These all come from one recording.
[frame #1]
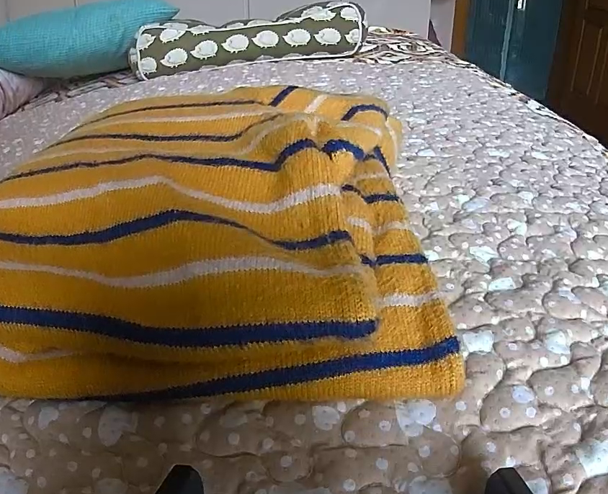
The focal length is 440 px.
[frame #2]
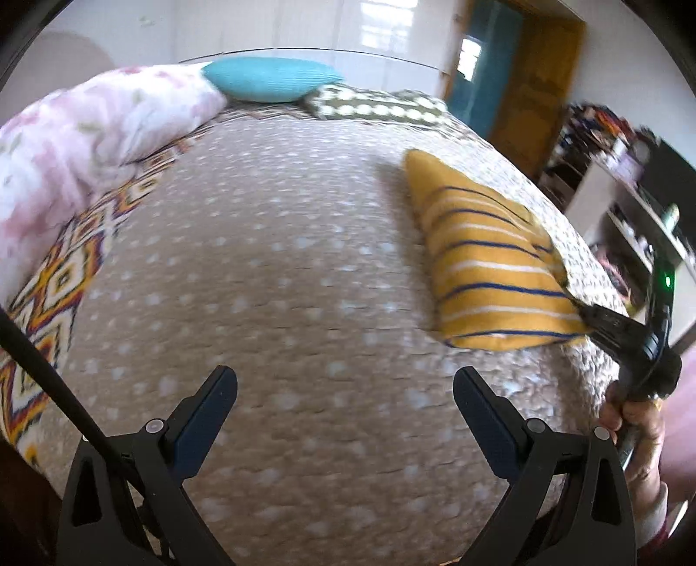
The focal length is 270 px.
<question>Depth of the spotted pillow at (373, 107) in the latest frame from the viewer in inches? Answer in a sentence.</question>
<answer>I'd estimate 25.0 inches.</answer>
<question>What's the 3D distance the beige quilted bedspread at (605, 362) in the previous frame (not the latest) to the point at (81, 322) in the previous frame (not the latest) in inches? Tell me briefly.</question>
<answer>Straight line: 7.4 inches.</answer>
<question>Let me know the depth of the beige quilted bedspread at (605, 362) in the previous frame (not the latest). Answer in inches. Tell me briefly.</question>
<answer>5.5 inches or so.</answer>
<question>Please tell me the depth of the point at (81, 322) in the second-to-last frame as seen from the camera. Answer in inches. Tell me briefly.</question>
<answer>Roughly 4.9 inches.</answer>
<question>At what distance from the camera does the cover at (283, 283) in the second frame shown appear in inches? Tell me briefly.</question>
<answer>9.9 inches from the camera.</answer>
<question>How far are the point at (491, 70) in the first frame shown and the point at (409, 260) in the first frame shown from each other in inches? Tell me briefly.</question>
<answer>~128.8 inches</answer>
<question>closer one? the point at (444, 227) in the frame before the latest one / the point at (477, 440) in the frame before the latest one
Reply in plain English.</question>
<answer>Going with the point at (477, 440) in the frame before the latest one.</answer>
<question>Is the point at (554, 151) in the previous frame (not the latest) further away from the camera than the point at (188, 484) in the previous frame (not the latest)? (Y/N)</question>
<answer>Y</answer>
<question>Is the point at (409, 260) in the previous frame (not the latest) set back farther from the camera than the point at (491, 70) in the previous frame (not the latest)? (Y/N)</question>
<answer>N</answer>
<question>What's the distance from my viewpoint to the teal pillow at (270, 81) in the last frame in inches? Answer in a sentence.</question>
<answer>The camera is 22.3 inches from the teal pillow at (270, 81) in the last frame.</answer>
